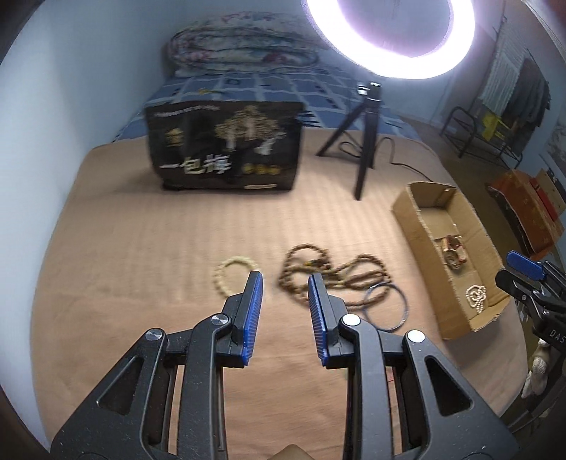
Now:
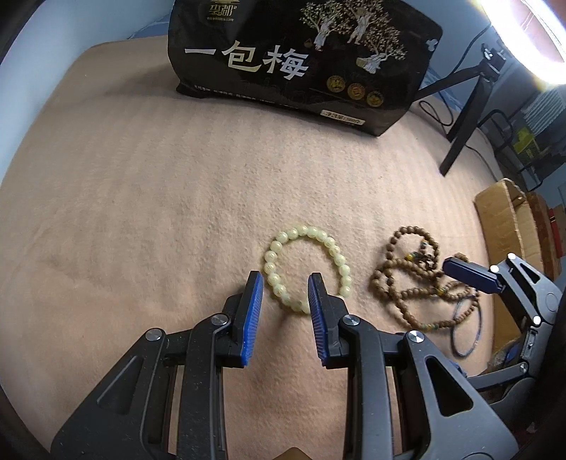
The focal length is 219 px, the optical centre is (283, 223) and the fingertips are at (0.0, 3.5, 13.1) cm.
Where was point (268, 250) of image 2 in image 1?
[217, 270]
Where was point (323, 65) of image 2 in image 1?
[238, 159]
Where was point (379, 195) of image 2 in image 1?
[285, 230]
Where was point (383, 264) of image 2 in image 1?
[283, 270]
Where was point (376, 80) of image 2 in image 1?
[270, 158]
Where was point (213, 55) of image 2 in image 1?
[176, 167]
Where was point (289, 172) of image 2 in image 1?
[227, 229]
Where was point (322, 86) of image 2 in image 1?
[241, 172]
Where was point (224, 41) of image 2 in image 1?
[180, 158]
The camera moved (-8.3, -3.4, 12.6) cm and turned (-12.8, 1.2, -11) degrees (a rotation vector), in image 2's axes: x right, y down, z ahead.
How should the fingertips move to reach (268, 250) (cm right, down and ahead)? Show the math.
Same point in image 1: (217, 270)
Lens distortion: too large to triangulate
Depth ≈ 13.9 cm
Right of the camera = (x - centre x) · depth / focal length = (268 - 283) · 13.9 / 219 = -1.0 cm
Down from the camera = (y - centre y) · depth / focal length = (250 - 223) · 13.9 / 219 = 1.7 cm
Offset = (right, down, depth) - fingertips = (-1.0, 1.7, 13.9) - (0.0, 3.5, 13.1) = (-1.0, -1.8, 0.8) cm
If I closed now, would that point be between the fingertips? maybe
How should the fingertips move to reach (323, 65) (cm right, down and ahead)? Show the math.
Same point in image 1: (238, 159)
Lens distortion: too large to triangulate
Depth ≈ 15.1 cm
Right of the camera ≈ 3.5 cm
Down from the camera ≈ -13.7 cm
Offset = (right, down, depth) - fingertips = (3.5, -13.7, 15.1) - (0.0, 3.5, 13.1) = (3.5, -17.2, 2.0) cm
If I closed now, would that point be between the fingertips? no
